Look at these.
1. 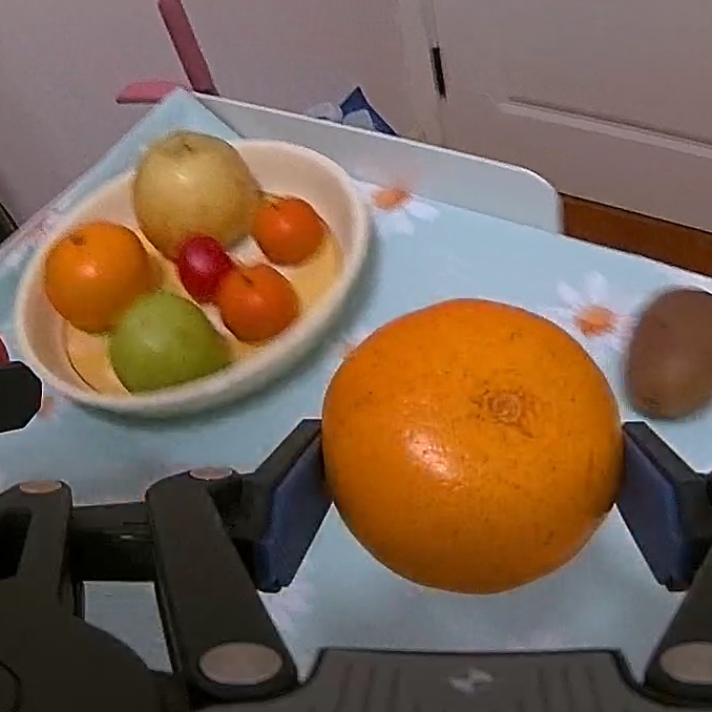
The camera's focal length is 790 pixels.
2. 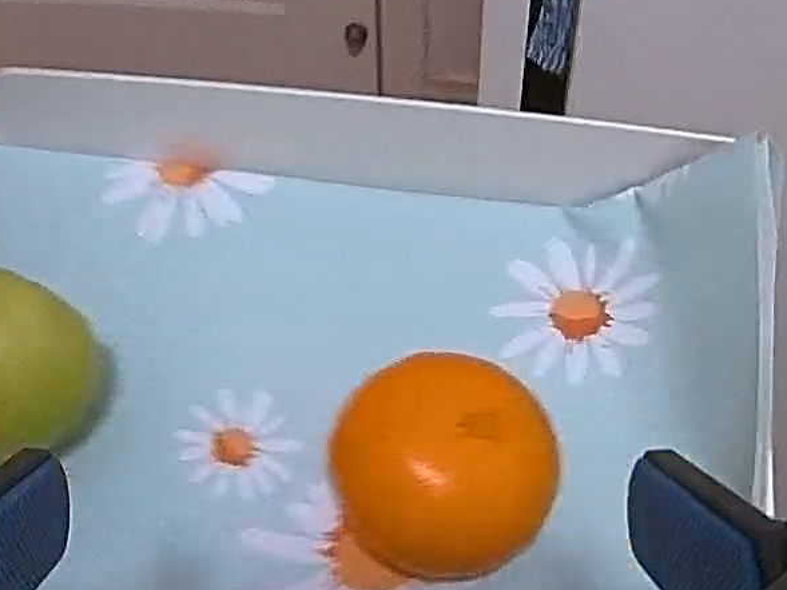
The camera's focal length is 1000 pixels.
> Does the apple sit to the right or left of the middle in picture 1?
left
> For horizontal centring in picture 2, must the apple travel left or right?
right
